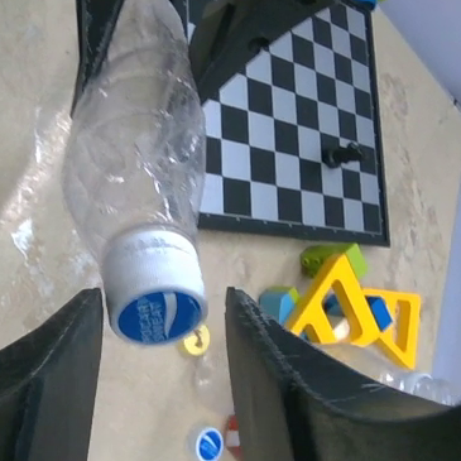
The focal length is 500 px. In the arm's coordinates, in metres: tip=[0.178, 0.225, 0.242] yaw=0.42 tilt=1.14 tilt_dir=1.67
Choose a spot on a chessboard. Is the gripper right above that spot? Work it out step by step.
Chessboard: pixel (302, 100)
Spot straight below the gripper: (163, 301)
Error right in the picture ≈ 0.323 m
Error up in the picture ≈ 0.233 m
Picture right, in the arm's axes = (cos(yaw), sin(yaw)) = (cos(0.42), sin(0.42)) = (0.913, 0.408)
Picture up, in the arm's axes = (-sin(yaw), cos(yaw)) = (-0.408, 0.913)
Move = error right * picture right + error up * picture up = 0.323 * (0.913, 0.408) + 0.233 * (-0.408, 0.913) = (0.200, 0.345) m
New position = tip + move = (0.178, 0.225) + (0.200, 0.345) = (0.378, 0.570) m
Length of the move = sqrt(0.200^2 + 0.345^2) = 0.399 m
Lined up (within 0.02 m)? 0.399 >= 0.02, so no
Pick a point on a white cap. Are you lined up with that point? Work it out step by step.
White cap: pixel (150, 265)
Spot straight below the gripper: (163, 301)
Error right in the picture ≈ -0.008 m
Error up in the picture ≈ 0.010 m
Picture right, in the arm's axes = (cos(yaw), sin(yaw)) = (cos(0.42), sin(0.42)) = (0.913, 0.408)
Picture up, in the arm's axes = (-sin(yaw), cos(yaw)) = (-0.408, 0.913)
Move = error right * picture right + error up * picture up = -0.008 * (0.913, 0.408) + 0.010 * (-0.408, 0.913) = (-0.011, 0.006) m
New position = tip + move = (0.178, 0.225) + (-0.011, 0.006) = (0.167, 0.231) m
Length of the move = sqrt((-0.011)^2 + 0.006^2) = 0.013 m
Lined up (within 0.02 m)? 0.013 < 0.02, so yes
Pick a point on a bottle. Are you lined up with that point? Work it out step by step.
Bottle: pixel (134, 171)
Spot straight below the gripper: (163, 301)
Error right in the picture ≈ -0.003 m
Error up in the picture ≈ 0.043 m
Picture right, in the arm's axes = (cos(yaw), sin(yaw)) = (cos(0.42), sin(0.42)) = (0.913, 0.408)
Picture up, in the arm's axes = (-sin(yaw), cos(yaw)) = (-0.408, 0.913)
Move = error right * picture right + error up * picture up = -0.003 * (0.913, 0.408) + 0.043 * (-0.408, 0.913) = (-0.020, 0.038) m
New position = tip + move = (0.178, 0.225) + (-0.020, 0.038) = (0.158, 0.263) m
Length of the move = sqrt((-0.020)^2 + 0.038^2) = 0.043 m
Lined up (within 0.02 m)? 0.043 >= 0.02, so no
